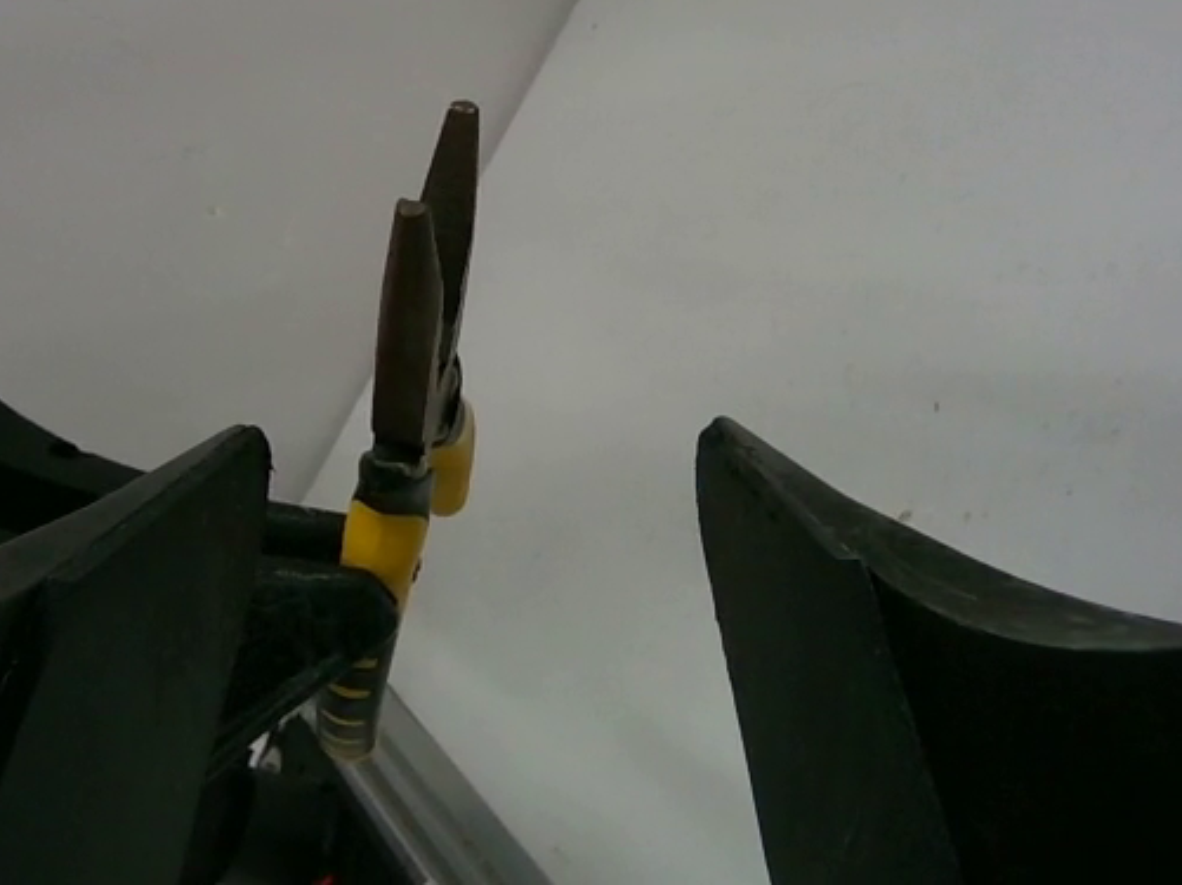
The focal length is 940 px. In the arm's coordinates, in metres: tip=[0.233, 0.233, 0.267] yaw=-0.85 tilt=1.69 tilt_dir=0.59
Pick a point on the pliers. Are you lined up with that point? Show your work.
Pliers: at (416, 466)
Going straight down, the gripper lands at: (479, 446)
Error right in the image ≈ -0.016 m
Error up in the image ≈ 0.007 m (measured parallel to the ground, though from here the point appears below the landing spot)
Image right, in the arm's axes = (cos(yaw), sin(yaw)) = (cos(-0.85), sin(-0.85)) = (0.660, -0.751)
Image up, in the arm's axes = (-sin(yaw), cos(yaw)) = (0.751, 0.660)
Move = error right × image right + error up × image up = -0.016 × (0.660, -0.751) + 0.007 × (0.751, 0.660) = (-0.005, 0.017) m
New position = tip + move = (0.233, 0.233) + (-0.005, 0.017) = (0.228, 0.250) m
Length of the move = √((-0.005)² + 0.017²) = 0.018 m
Lined up (within 0.02 m)? 0.018 < 0.02, so yes
